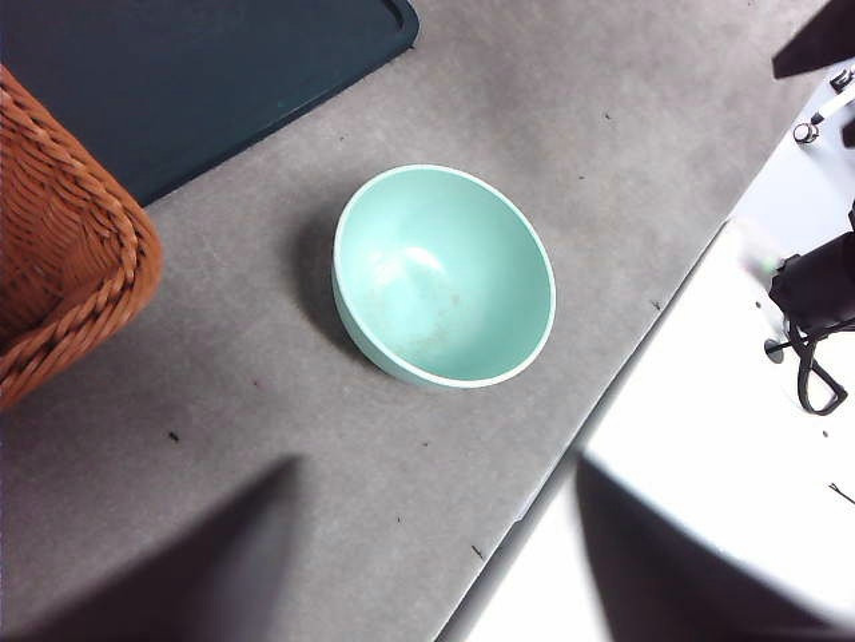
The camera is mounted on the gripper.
Lining up the fingers on the basket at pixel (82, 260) means moving them 0.15 m left and 0.01 m up.
The forward distance from the fingertips along the gripper's pointing direction to the bowl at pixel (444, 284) is 0.24 m.
